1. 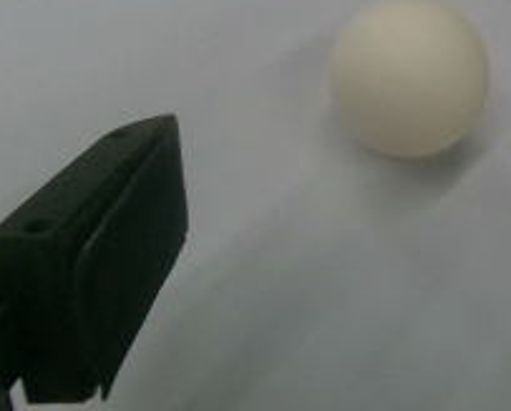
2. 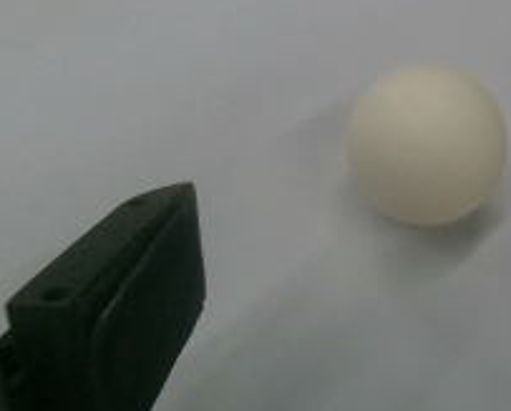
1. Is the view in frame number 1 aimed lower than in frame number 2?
Yes.
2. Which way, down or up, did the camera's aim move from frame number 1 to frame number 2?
Up.
